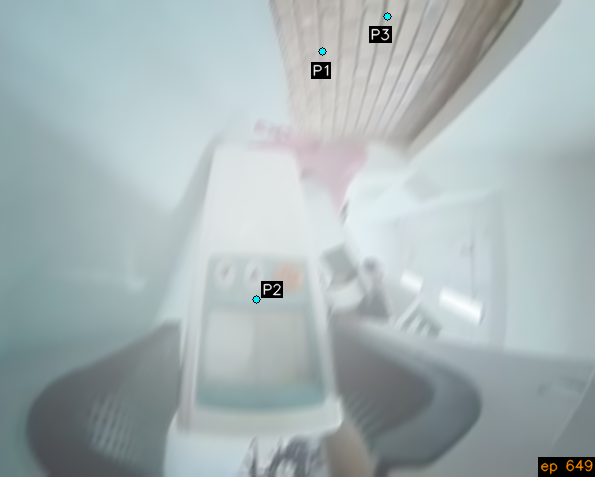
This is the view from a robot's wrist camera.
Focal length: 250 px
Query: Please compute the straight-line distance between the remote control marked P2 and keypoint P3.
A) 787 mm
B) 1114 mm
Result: A
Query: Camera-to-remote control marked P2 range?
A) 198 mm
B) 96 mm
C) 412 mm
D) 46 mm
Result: B
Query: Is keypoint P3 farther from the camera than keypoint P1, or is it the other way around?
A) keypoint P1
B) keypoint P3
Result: A
